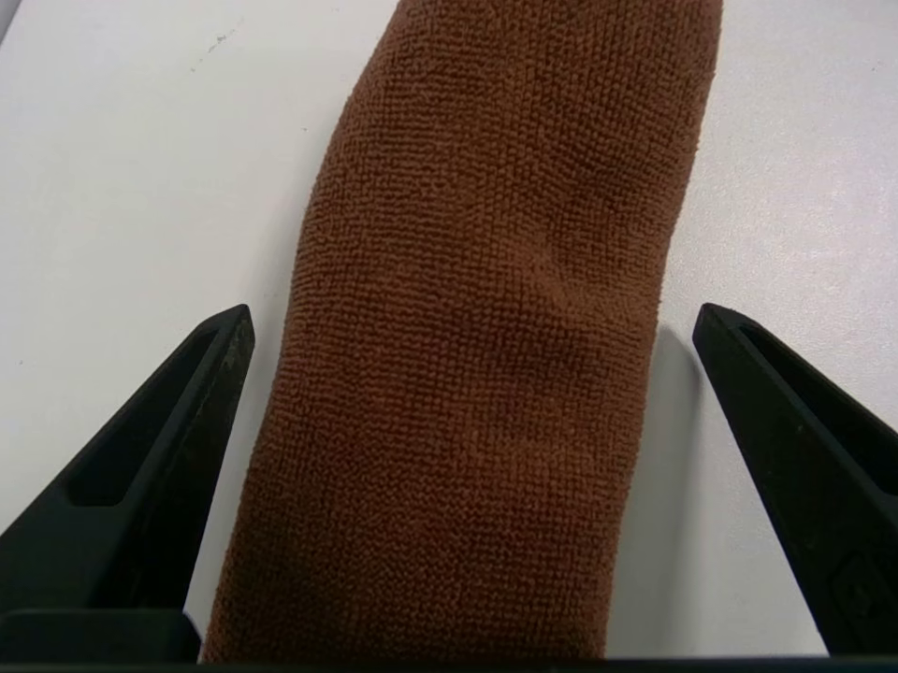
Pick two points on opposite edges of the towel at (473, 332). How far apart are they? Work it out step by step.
Physical size ≈ 6.3 cm
Edge pixels: (291, 298), (649, 366)
Size in the image = √((649 - 291)² + (366 - 298)²) = 364 px
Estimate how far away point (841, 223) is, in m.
0.145
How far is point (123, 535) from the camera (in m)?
0.070
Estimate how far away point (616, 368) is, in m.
0.100
